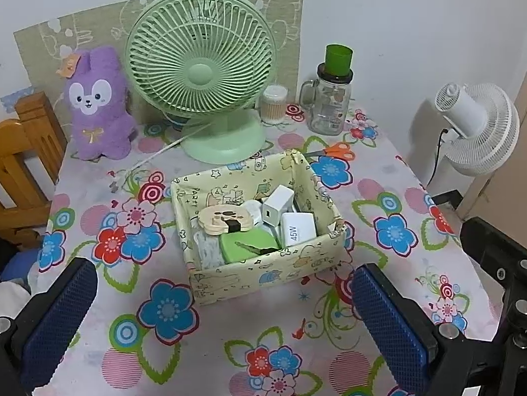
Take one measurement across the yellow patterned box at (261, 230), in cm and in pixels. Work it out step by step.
True span ≈ 17.4 cm
Edges: (243, 161), (275, 284)
Span in pixels = √((275 − 243)² + (284 − 161)²) = 127 px
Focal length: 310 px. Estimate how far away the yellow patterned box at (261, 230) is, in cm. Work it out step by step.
Distance from the camera = focal length × true span / span in pixels = 310 × 17.4 / 127 = 42.5 cm
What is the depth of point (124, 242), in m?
0.460
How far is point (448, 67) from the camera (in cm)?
71.4
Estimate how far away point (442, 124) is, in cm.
87.7
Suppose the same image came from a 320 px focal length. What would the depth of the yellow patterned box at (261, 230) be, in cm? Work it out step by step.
Distance from the camera = focal length × true span / span in pixels = 320 × 17.4 / 127 = 43.8 cm
